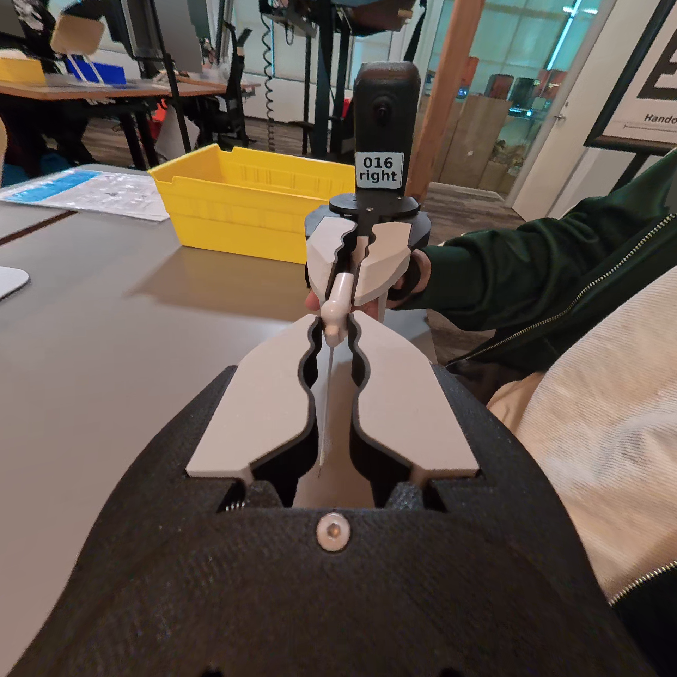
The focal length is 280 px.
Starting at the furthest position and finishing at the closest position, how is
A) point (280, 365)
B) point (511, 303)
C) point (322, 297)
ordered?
1. point (511, 303)
2. point (322, 297)
3. point (280, 365)

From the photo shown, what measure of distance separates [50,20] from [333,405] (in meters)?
3.96

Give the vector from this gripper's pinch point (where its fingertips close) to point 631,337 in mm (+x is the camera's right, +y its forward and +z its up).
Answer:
(238, 85, -8)

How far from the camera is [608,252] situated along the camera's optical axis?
0.982 ft

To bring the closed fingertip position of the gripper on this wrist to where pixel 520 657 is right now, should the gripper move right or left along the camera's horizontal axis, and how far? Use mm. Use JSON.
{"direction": "right", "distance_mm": 26}

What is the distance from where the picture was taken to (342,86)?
7.123 feet

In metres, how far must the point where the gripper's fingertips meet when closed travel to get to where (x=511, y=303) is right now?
0.27

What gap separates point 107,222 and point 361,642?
0.61 metres

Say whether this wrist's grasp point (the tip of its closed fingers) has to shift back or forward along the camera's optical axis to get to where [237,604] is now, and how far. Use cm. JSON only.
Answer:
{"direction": "back", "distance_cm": 10.2}

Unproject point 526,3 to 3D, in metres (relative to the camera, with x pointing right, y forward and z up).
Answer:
(2.376, 3.594, 4.236)

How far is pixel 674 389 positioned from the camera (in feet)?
0.67

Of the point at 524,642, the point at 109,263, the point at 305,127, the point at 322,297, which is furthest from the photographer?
the point at 305,127

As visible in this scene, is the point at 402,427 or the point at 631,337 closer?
the point at 402,427

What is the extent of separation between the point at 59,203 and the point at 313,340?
25.33 inches

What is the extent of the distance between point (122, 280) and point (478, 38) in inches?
211.37

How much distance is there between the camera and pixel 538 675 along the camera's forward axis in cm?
3.6

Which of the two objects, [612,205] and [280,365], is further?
[612,205]

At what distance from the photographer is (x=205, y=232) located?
0.41 metres

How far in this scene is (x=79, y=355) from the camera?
0.867 ft

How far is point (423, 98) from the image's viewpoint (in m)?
3.69

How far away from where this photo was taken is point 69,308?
12.14 inches

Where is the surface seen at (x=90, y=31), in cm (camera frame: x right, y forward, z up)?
(-156.1, 179.0, 193.4)

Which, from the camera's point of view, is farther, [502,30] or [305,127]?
[502,30]

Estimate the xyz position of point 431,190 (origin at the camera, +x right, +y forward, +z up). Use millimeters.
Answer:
(1208, 3678, 1915)

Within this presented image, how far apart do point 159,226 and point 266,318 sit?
304mm

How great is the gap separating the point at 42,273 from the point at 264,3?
180.6cm

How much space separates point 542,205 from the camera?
2.90 metres
